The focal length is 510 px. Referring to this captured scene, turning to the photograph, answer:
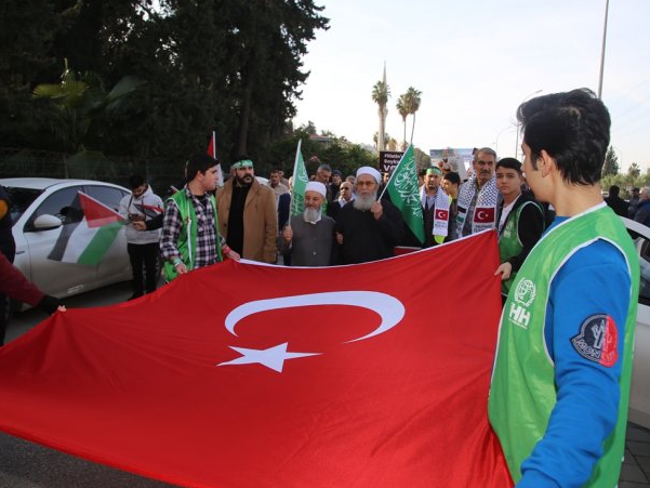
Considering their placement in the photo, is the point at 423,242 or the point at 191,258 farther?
the point at 423,242

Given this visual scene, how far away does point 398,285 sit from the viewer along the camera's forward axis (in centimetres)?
391

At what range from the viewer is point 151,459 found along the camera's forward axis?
2009mm

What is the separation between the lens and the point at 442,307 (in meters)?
3.49

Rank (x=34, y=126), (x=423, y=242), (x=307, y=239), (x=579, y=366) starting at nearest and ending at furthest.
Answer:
1. (x=579, y=366)
2. (x=307, y=239)
3. (x=423, y=242)
4. (x=34, y=126)

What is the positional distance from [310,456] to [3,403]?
1.51 m

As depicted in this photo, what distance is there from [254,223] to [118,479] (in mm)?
3002

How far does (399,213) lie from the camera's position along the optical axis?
5.83 meters

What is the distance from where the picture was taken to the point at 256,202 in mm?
5745

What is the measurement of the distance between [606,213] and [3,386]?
2818mm

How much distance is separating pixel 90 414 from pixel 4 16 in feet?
35.8

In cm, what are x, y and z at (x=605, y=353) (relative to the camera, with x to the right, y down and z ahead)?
(70, 27, 131)

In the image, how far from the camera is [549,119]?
152 cm

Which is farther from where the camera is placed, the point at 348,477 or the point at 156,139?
the point at 156,139

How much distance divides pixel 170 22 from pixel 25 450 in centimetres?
1800

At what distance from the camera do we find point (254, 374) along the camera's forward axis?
2799 mm

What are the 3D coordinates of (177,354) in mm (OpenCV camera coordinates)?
(-893, 669, 3103)

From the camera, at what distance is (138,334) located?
10.9 feet

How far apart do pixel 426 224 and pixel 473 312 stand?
439cm

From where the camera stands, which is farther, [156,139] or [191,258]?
[156,139]

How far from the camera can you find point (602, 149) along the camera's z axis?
147 cm

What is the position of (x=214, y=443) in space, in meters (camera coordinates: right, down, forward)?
(-0.46, 0.84, 2.16)

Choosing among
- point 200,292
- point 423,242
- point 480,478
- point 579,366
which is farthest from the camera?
point 423,242
